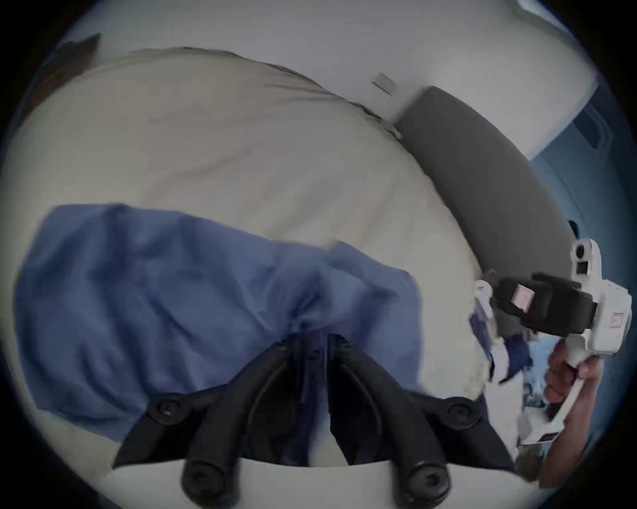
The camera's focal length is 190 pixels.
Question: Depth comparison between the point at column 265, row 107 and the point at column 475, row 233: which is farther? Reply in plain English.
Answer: Probably the point at column 475, row 233.

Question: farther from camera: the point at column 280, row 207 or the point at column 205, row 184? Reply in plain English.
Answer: The point at column 280, row 207 is deeper.

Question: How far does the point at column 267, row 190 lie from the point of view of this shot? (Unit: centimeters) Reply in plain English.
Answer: 18.7 centimetres.

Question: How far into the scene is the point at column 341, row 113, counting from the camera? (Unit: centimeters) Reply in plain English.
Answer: About 56.0 centimetres.

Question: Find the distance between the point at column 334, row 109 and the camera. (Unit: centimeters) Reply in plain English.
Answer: Somewhere near 53.8 centimetres.

